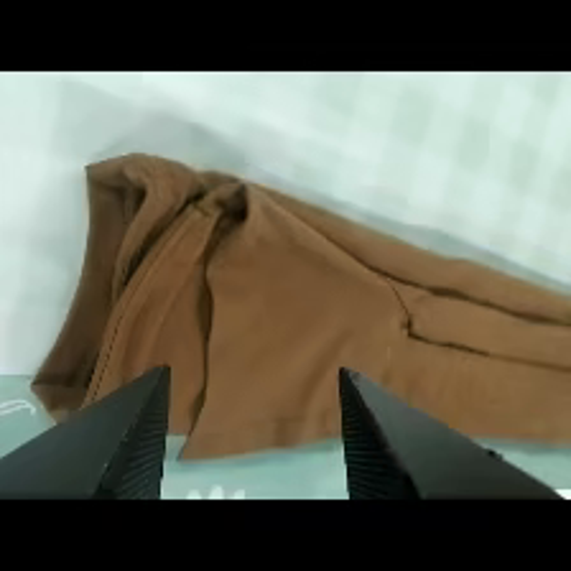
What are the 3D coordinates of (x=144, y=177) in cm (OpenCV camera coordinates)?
(-6.6, -6.4, 33.3)

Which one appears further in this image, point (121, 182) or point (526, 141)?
point (526, 141)

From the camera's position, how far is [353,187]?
1.429ft

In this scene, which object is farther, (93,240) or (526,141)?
(526,141)

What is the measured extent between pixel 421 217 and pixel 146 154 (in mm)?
236

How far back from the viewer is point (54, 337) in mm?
338

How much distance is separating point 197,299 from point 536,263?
0.367 m

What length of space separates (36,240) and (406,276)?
282mm

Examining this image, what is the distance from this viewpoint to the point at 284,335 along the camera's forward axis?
428mm

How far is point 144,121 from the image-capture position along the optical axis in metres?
0.337

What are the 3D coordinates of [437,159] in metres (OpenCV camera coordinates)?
(0.133, -0.106, 0.476)

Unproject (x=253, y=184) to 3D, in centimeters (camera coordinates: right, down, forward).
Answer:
(-0.8, -7.0, 38.5)

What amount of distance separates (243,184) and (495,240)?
27.7cm

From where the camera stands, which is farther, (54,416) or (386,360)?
(386,360)

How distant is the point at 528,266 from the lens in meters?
0.582

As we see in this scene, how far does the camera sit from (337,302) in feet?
1.465

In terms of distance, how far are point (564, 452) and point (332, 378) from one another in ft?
1.307

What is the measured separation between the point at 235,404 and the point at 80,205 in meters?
0.170

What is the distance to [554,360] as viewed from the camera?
632 mm

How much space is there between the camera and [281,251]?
40.7cm

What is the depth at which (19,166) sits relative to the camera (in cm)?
30.7
